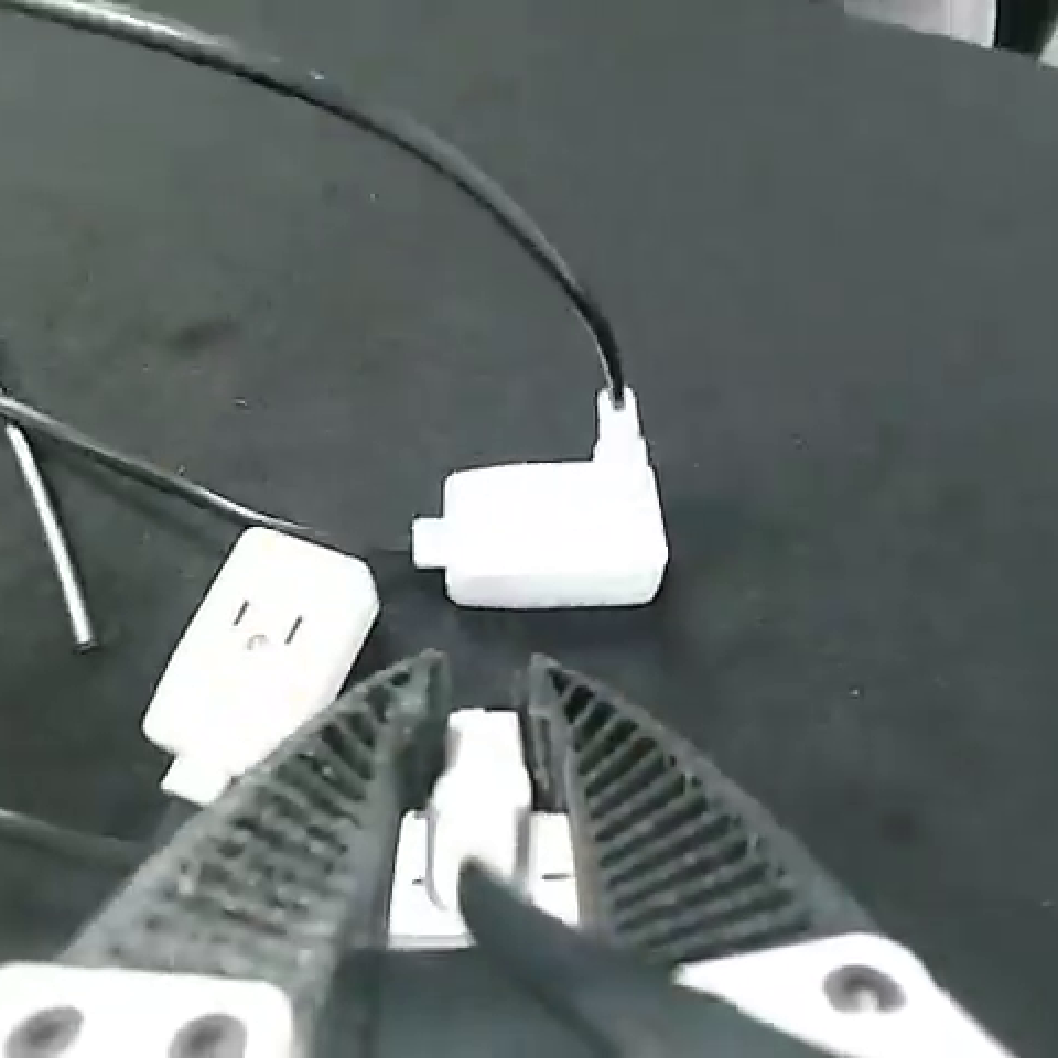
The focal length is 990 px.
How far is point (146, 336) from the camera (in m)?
0.262
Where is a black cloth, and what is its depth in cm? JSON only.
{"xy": [931, 287], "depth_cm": 28.5}
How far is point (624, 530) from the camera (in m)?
0.218
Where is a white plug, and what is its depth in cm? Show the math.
Pixel: (270, 644)
Edge pixels: (192, 801), (319, 547)
Span in the image = sqrt((319 - 192)**2 + (801 - 547)**2) = 284 px
Physical span ~ 5.5 cm
Distance from the camera = focal length * physical span / span in the image = 990 * 5.5 / 284 = 19.2 cm
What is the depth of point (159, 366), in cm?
25.6
